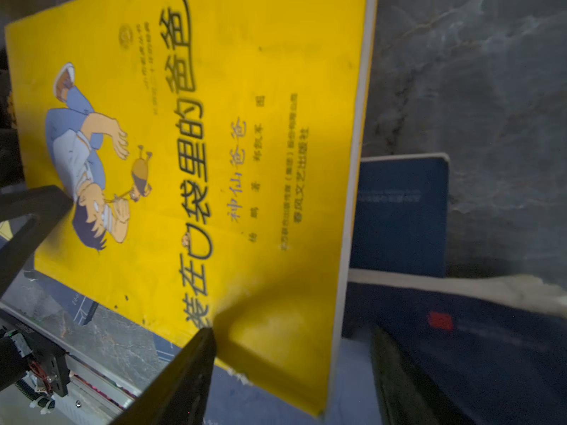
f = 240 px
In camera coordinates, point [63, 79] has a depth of 12.8cm.
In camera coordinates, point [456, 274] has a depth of 10.3cm.
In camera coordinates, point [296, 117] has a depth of 7.2cm.
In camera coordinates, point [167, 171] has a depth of 10.2cm.
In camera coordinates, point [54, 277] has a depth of 16.5cm.
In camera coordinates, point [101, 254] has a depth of 13.4cm.
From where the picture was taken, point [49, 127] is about 14.1cm away.
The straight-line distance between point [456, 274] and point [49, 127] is 22.6cm.
